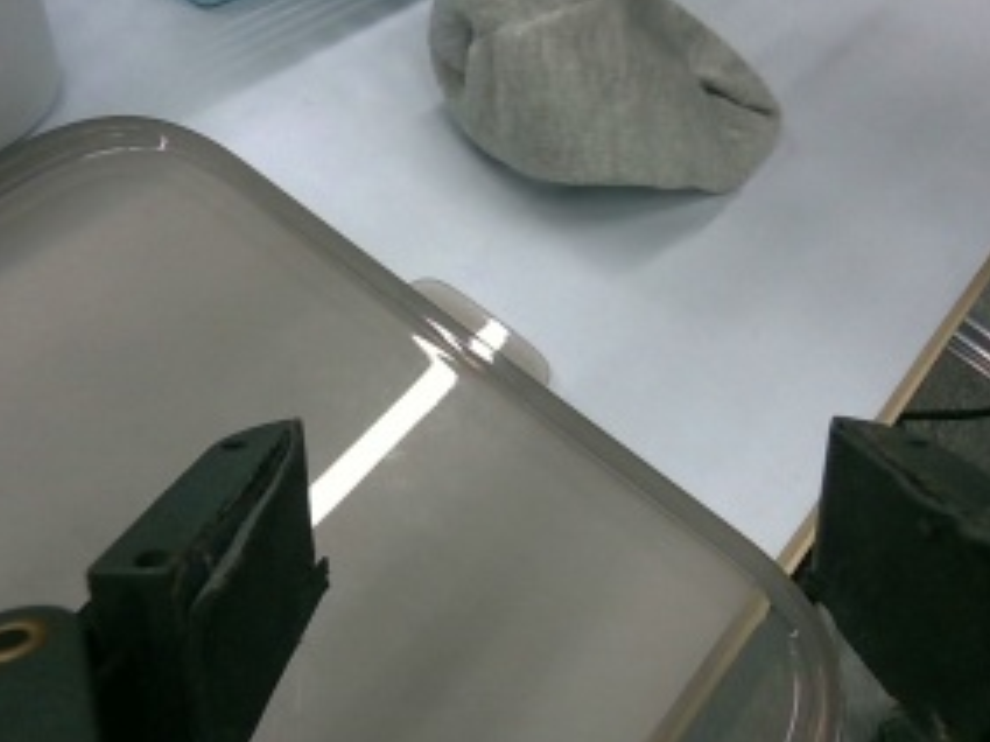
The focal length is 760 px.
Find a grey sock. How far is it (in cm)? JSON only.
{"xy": [606, 82], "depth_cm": 22.8}
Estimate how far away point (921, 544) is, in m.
0.08
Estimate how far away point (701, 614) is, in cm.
16.6
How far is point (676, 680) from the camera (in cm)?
15.8
